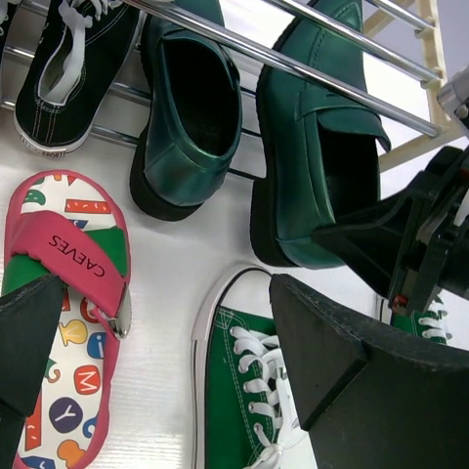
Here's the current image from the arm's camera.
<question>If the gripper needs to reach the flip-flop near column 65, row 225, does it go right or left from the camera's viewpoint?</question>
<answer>left</answer>
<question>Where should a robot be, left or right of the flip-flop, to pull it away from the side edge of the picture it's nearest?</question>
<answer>right</answer>
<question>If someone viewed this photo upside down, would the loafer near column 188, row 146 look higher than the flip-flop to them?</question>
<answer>no</answer>
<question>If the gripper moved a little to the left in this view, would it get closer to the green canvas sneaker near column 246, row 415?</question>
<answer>no</answer>
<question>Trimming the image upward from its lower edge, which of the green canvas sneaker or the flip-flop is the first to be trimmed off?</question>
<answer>the green canvas sneaker</answer>
